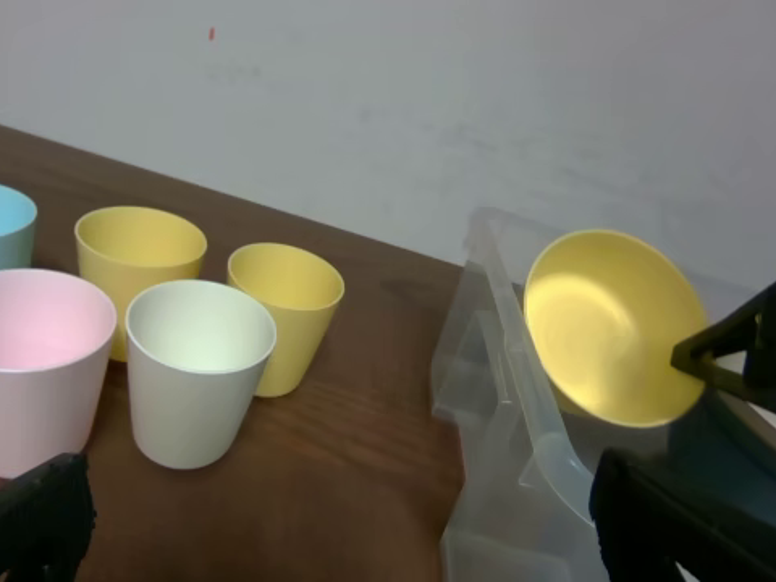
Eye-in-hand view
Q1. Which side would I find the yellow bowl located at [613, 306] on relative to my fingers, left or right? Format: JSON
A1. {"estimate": "right"}

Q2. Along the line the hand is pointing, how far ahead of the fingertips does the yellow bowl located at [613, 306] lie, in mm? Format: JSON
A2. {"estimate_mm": 232}

